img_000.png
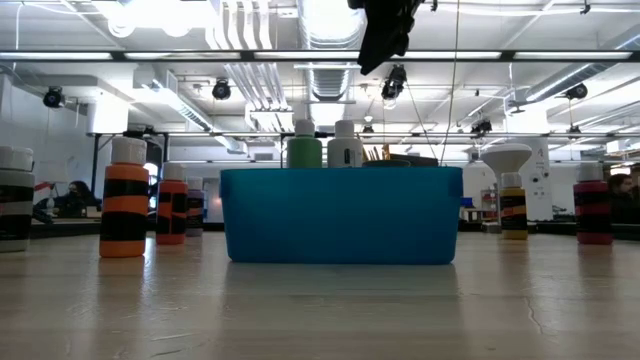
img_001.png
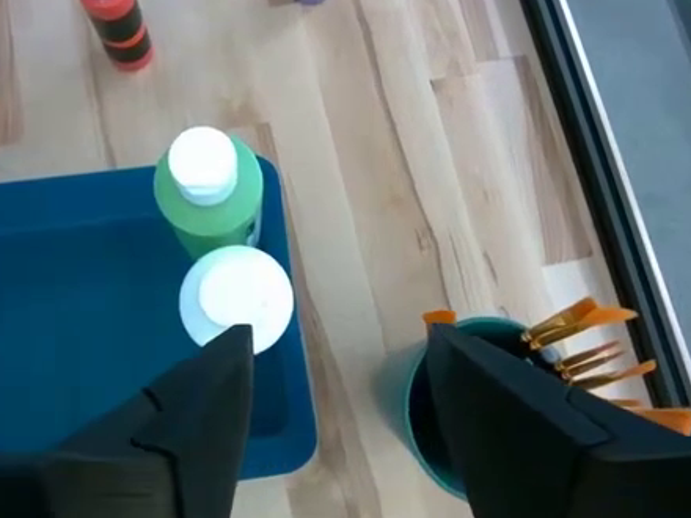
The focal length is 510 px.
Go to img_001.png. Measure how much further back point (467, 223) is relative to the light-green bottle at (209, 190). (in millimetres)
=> 190 mm
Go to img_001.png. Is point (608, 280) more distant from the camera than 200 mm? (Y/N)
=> Y
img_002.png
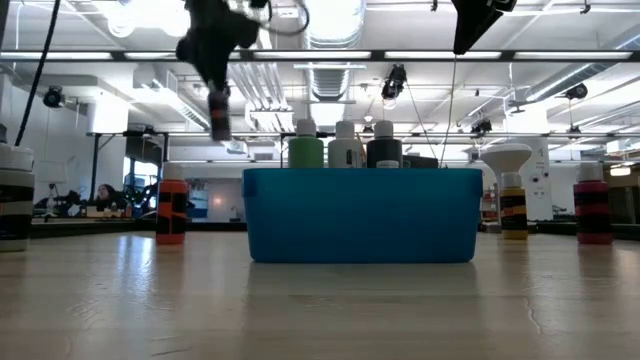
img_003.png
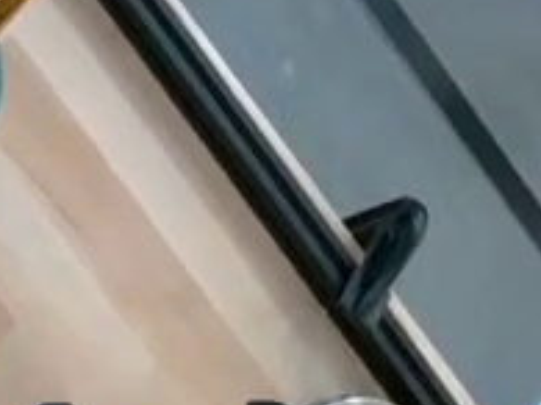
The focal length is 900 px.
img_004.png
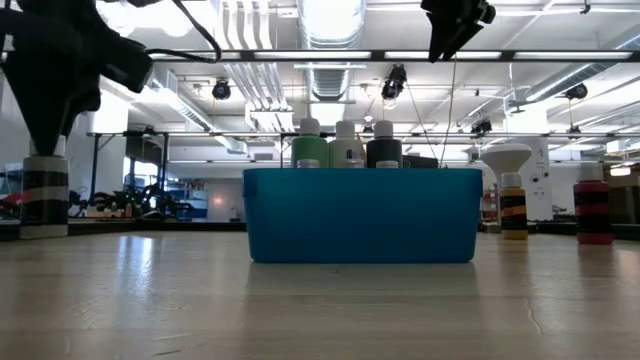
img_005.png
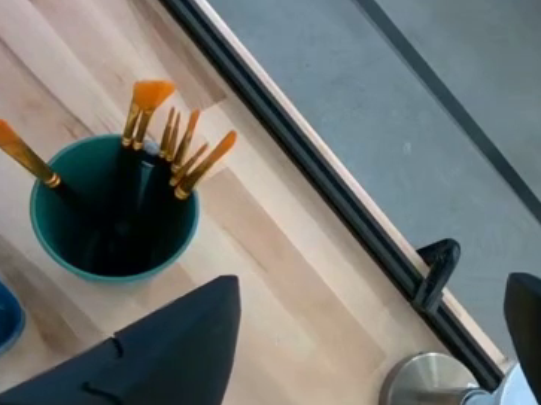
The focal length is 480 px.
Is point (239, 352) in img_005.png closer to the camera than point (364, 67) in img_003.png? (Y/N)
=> Y
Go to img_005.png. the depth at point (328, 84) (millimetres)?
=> 1564 mm
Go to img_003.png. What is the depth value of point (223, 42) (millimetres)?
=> 1594 mm
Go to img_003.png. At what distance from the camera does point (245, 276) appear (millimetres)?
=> 463 mm
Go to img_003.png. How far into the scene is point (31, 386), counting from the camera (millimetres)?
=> 384 mm
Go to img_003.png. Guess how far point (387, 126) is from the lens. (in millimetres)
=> 1743 mm
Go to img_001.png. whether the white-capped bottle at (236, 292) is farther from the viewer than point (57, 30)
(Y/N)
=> N
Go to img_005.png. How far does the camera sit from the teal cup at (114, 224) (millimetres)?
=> 337 mm
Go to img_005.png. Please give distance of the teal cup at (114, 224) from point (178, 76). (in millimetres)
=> 179 mm
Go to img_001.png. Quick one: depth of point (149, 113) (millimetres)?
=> 369 mm
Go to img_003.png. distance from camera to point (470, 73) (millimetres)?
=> 1902 mm
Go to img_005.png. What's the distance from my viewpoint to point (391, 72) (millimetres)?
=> 1659 mm
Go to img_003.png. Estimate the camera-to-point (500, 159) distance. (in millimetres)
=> 1877 mm
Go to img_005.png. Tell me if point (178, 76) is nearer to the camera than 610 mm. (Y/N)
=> Y
